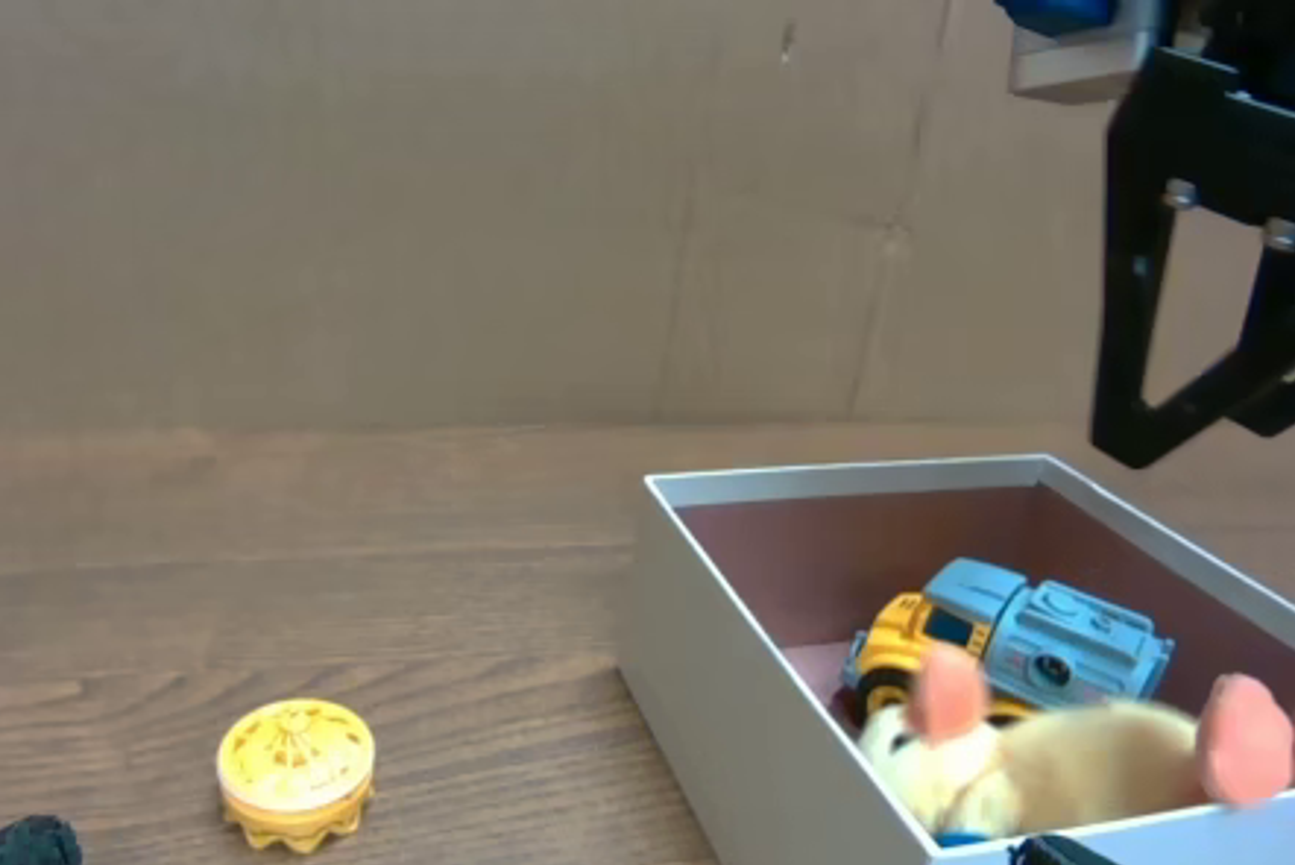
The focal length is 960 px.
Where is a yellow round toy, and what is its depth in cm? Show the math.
Location: (300, 746)
Edge pixels: (218, 775), (370, 775)
Apparent size = 370 - 218 = 152 px
Real size ≈ 4.9 cm
Depth = focal length * real size / apparent size = 960 * 4.9 / 152 = 30.9 cm
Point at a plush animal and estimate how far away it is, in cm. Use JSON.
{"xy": [1114, 760], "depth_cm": 28.4}
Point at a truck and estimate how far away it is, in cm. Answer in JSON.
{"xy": [1067, 649], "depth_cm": 33.1}
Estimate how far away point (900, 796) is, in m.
0.310
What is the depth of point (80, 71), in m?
0.485
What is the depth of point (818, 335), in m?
0.642
